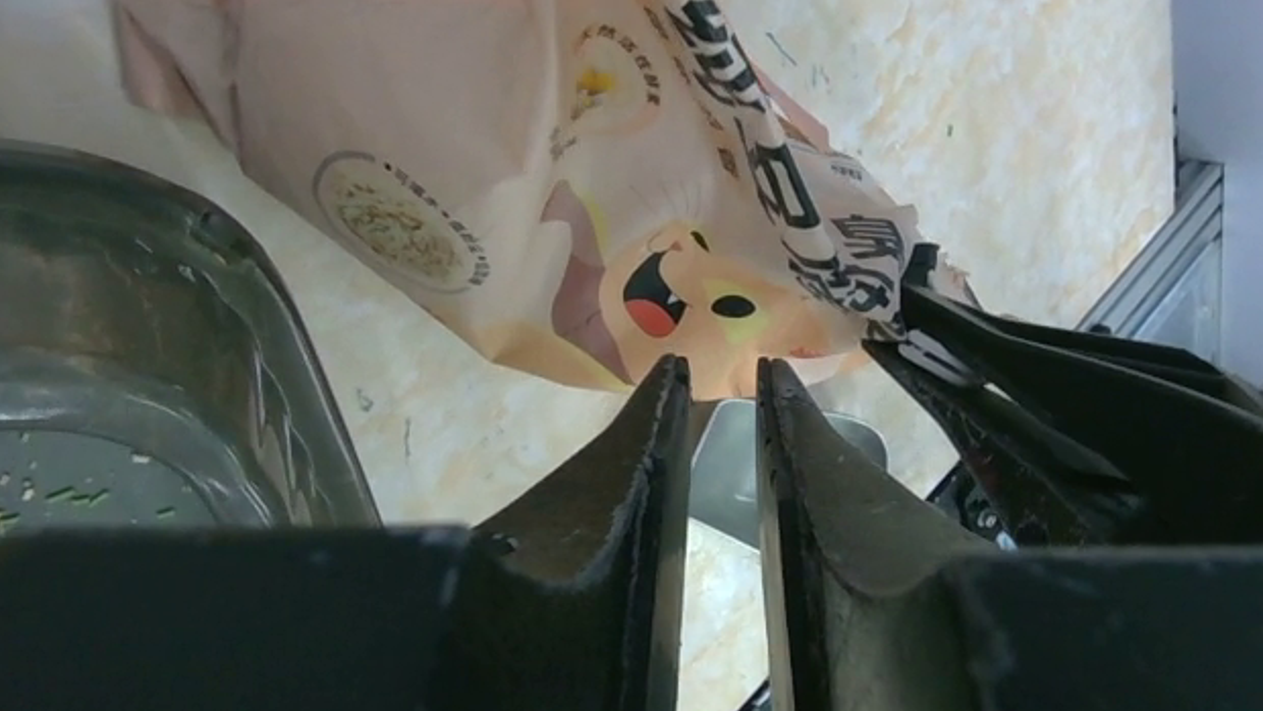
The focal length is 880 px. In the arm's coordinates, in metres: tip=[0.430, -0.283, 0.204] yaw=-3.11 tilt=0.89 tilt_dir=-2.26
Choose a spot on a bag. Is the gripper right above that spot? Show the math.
Bag: pixel (496, 161)
Going straight down, the gripper lands at: (465, 264)
Offset right in the image ≈ 0.002 m
Offset up in the image ≈ 0.029 m
Image right, in the arm's axes = (cos(yaw), sin(yaw)) = (cos(-3.11), sin(-3.11)) = (-1.000, -0.032)
Image up, in the arm's axes = (-sin(yaw), cos(yaw)) = (0.032, -1.000)
Move = offset right × image right + offset up × image up = 0.002 × (-1.000, -0.032) + 0.029 × (0.032, -1.000) = (-0.001, -0.029) m
New position = tip + move = (0.430, -0.283) + (-0.001, -0.029) = (0.429, -0.312) m
Distance to move = √((-0.001)² + (-0.029)²) = 0.029 m
Lined up (within 0.02 m)? 0.029 ≥ 0.02, so no
